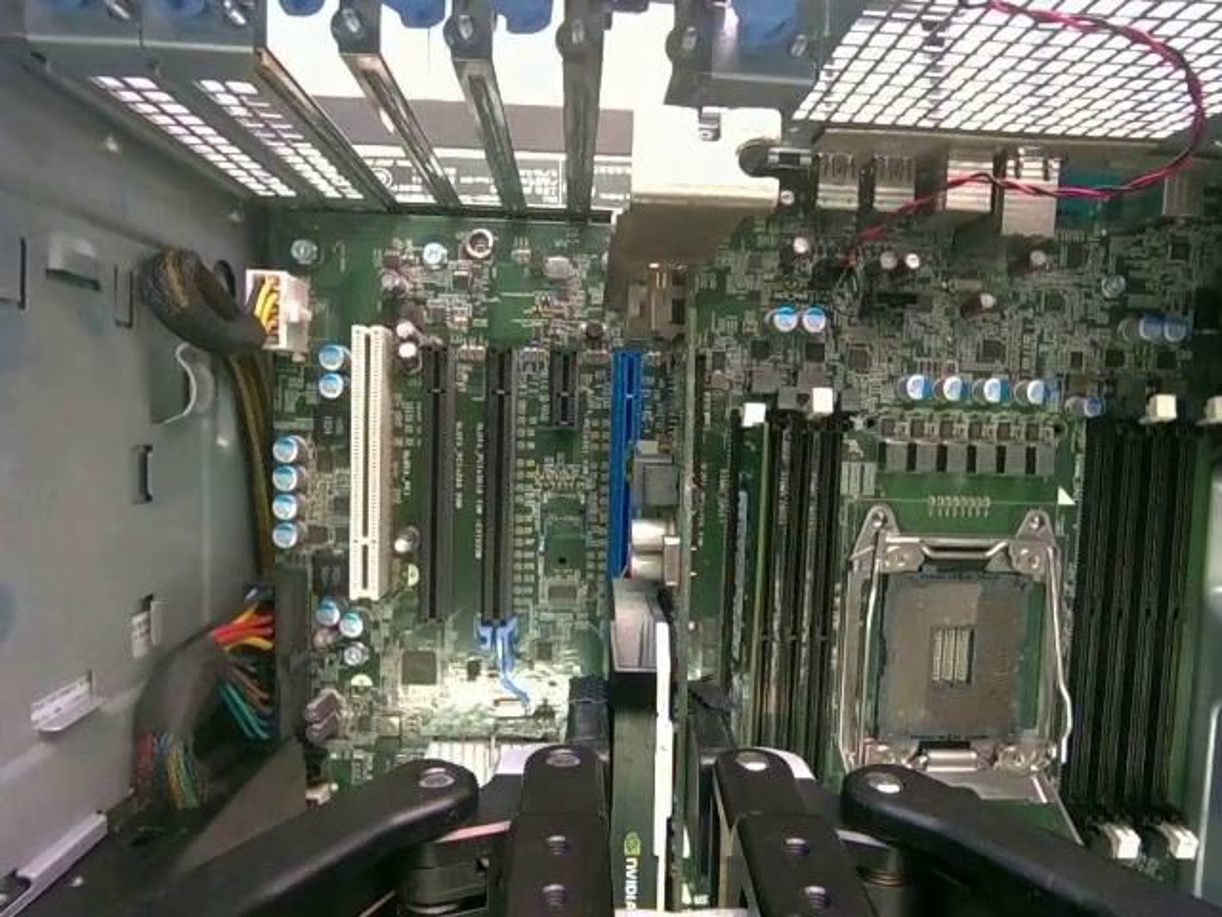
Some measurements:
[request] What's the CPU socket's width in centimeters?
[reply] 7.9
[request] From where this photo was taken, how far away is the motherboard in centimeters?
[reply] 25.1
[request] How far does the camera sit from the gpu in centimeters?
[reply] 12.9
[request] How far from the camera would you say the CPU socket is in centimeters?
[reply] 25.8
